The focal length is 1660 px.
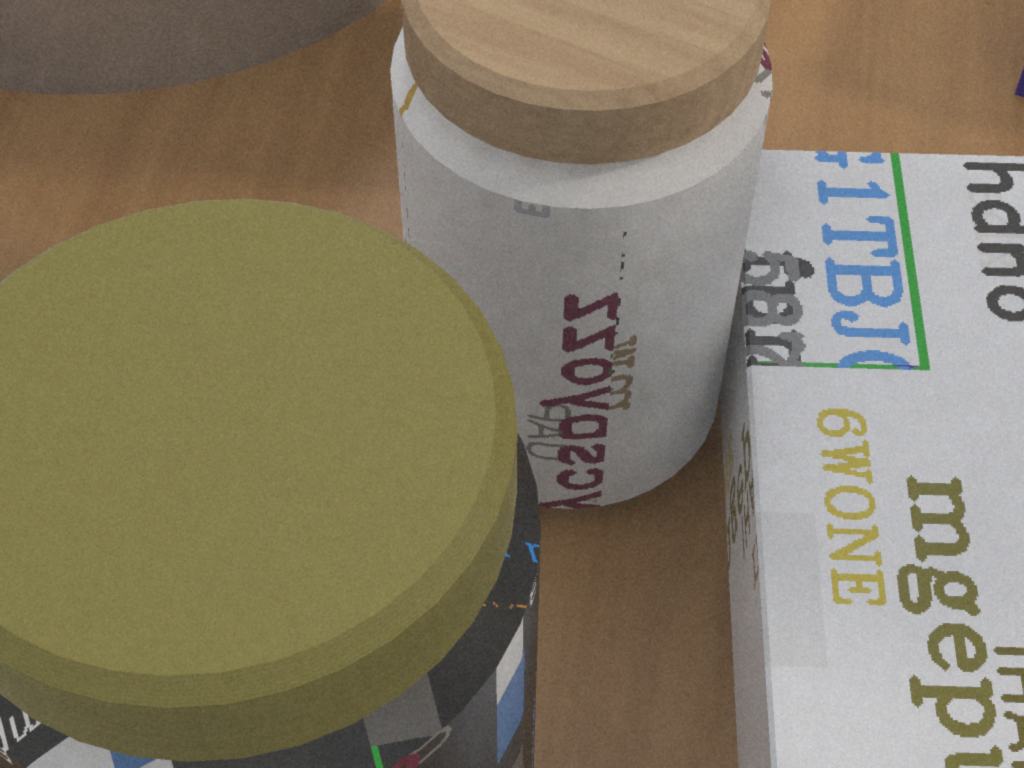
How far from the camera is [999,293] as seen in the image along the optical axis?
0.31 m

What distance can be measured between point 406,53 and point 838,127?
161mm

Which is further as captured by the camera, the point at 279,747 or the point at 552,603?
the point at 552,603

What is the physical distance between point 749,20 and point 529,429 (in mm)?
88

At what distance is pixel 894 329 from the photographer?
30.3cm

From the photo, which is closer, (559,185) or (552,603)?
(559,185)

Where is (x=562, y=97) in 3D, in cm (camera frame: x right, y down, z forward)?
(0.7, -4.1, 23.9)

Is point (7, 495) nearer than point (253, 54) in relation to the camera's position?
Yes

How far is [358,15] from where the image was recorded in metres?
0.41

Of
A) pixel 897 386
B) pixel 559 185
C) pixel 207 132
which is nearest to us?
pixel 559 185

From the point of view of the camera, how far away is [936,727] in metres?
0.26

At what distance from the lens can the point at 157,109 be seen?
39.3cm

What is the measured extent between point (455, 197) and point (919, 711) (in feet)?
0.35

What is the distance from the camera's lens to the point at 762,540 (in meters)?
0.28

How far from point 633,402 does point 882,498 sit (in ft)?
0.15

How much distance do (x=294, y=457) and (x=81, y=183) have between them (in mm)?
245

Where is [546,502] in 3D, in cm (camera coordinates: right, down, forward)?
(0.7, 2.3, 31.9)

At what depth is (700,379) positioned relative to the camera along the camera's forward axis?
0.30 m

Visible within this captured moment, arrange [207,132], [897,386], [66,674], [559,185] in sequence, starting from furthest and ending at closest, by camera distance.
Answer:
[207,132] → [897,386] → [559,185] → [66,674]

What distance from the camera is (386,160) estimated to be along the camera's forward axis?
15.09 inches

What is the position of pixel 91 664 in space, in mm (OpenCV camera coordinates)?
(-35, 24, 140)

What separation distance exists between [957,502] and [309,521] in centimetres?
16.2

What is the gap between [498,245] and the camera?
0.26 metres
